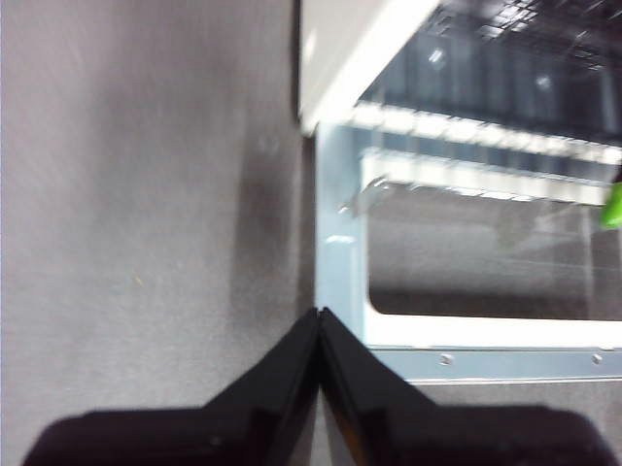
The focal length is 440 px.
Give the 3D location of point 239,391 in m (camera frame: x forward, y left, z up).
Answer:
(0.084, 0.015, -0.030)

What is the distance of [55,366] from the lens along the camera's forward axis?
0.831ft

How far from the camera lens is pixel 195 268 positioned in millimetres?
286

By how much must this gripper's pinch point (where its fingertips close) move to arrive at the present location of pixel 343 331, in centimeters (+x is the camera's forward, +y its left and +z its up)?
(-1.1, -0.5, 0.5)

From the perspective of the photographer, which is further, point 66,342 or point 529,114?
point 529,114

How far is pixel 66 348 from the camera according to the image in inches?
10.10

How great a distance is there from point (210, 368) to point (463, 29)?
0.984ft

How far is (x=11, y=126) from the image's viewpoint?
266 mm

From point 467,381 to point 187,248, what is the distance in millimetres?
187

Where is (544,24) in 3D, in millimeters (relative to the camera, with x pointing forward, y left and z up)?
(357, -182, 169)

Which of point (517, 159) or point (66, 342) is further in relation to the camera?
point (517, 159)

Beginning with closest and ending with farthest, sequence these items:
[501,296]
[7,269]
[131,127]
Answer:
[7,269]
[131,127]
[501,296]

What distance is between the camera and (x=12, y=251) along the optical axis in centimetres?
25.6

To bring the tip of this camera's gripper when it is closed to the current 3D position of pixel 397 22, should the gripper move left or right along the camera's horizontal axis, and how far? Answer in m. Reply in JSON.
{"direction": "right", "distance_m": 0.031}

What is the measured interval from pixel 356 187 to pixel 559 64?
21.6 cm

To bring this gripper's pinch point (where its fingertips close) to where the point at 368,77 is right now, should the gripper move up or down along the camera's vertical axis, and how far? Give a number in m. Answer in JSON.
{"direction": "up", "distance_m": 0.111}

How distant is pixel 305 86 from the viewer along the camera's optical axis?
0.283 metres

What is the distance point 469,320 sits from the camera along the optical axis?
24.9 cm

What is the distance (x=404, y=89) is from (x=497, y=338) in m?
0.171

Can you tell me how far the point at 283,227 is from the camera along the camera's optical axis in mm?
307

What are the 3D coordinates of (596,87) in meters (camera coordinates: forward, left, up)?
(0.365, -0.229, 0.121)

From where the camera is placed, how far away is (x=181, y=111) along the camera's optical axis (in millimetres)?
299

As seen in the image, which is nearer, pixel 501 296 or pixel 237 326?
pixel 237 326

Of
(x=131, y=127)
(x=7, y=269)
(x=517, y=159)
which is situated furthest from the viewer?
(x=517, y=159)

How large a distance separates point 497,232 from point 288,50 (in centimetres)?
21.8

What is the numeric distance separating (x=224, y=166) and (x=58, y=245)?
0.111m

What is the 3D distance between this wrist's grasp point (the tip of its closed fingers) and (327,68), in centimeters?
16.9
